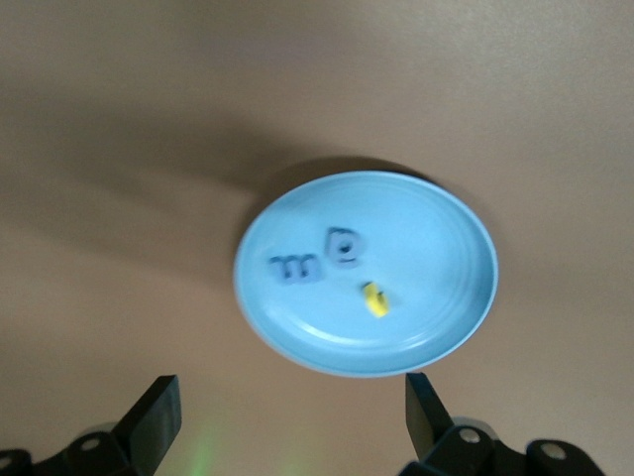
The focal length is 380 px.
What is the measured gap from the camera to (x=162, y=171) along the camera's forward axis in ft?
0.92

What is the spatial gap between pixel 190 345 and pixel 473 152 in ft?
1.01

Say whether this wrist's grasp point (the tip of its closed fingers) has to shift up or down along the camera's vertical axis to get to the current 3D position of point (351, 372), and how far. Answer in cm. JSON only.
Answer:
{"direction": "down", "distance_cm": 5.9}

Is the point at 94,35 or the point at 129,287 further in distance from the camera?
the point at 129,287

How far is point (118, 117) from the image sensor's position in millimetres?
262

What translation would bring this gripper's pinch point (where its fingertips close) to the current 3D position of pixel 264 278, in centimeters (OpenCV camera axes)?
(-3.4, -2.9, 14.7)

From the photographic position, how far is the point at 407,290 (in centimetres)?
31.6

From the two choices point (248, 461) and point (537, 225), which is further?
point (248, 461)

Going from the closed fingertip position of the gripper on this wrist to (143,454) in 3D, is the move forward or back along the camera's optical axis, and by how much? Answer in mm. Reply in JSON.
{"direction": "back", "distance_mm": 46}

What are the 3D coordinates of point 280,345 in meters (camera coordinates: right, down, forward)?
(-0.033, 0.092, 0.333)

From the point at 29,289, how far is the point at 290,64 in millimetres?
319

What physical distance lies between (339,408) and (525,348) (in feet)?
0.65

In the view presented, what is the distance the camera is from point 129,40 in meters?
0.23

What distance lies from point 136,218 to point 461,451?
0.932 ft

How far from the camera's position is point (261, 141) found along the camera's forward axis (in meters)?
0.26

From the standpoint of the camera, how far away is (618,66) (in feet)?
0.73

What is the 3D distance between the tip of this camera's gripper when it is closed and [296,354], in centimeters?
18.2

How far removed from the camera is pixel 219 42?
0.761ft

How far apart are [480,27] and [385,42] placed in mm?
54

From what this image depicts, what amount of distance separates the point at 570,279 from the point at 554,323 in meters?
0.05

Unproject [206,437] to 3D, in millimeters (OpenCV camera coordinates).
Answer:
(-138, 242, 465)

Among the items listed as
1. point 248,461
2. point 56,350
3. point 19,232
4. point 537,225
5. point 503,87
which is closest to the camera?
point 503,87

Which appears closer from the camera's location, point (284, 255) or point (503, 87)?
point (503, 87)

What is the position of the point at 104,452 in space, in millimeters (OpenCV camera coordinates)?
(-56, 56, 99)

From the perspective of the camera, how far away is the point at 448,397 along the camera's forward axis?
0.39 m

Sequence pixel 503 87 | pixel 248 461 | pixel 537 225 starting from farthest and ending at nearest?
pixel 248 461, pixel 537 225, pixel 503 87

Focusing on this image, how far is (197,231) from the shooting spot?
306mm
